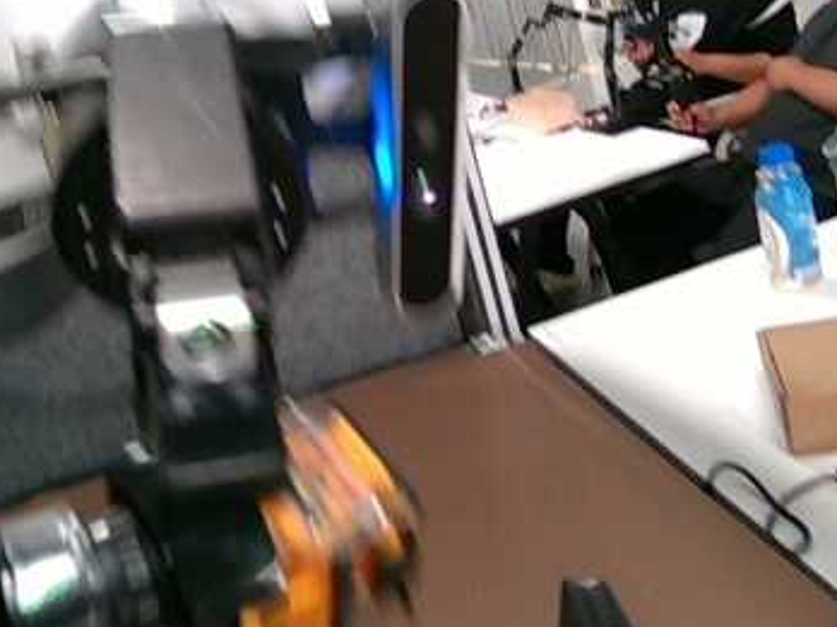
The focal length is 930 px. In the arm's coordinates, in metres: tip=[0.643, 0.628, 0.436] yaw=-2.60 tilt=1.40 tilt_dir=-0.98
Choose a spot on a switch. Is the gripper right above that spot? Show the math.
Switch: at (198, 580)
Going straight down, the gripper lands: below the image
Offset right in the image ≈ -0.030 m
Offset up in the image ≈ 0.041 m
Image right, in the arm's axes = (cos(yaw), sin(yaw)) = (cos(-2.60), sin(-2.60)) = (-0.857, -0.516)
Image up, in the arm's axes = (-sin(yaw), cos(yaw)) = (0.516, -0.857)
Move = offset right × image right + offset up × image up = -0.030 × (-0.857, -0.516) + 0.041 × (0.516, -0.857) = (0.047, -0.020) m
Target = tip + move = (0.643, 0.628) + (0.047, -0.020) = (0.690, 0.608) m
Length of the move = √(0.047² + (-0.020)²) = 0.051 m
Lined up (within 0.02 m)? 0.051 ≥ 0.02, so no
